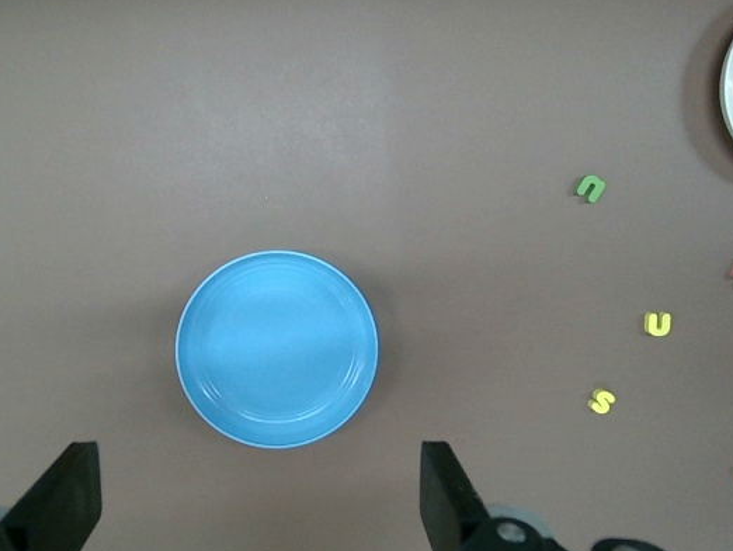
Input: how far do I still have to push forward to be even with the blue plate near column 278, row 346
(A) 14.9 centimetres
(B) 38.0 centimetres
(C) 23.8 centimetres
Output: B
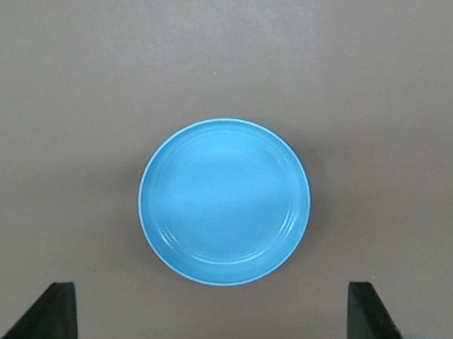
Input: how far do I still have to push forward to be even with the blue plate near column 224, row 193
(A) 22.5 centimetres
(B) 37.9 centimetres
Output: B
